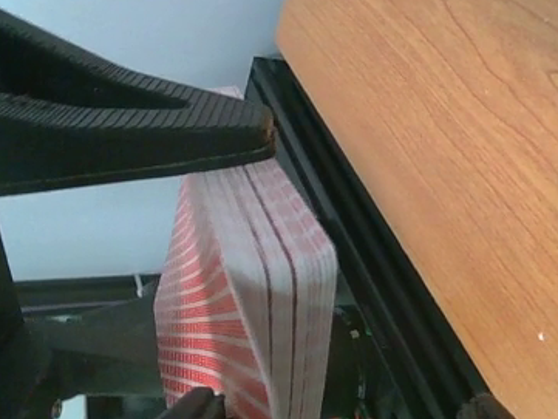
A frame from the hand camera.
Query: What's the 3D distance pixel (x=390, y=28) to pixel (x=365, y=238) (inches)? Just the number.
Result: 5
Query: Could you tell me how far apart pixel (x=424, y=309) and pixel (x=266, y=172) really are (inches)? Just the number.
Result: 9
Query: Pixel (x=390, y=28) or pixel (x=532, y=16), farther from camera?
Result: pixel (x=390, y=28)
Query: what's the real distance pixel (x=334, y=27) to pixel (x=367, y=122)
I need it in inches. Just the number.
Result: 3
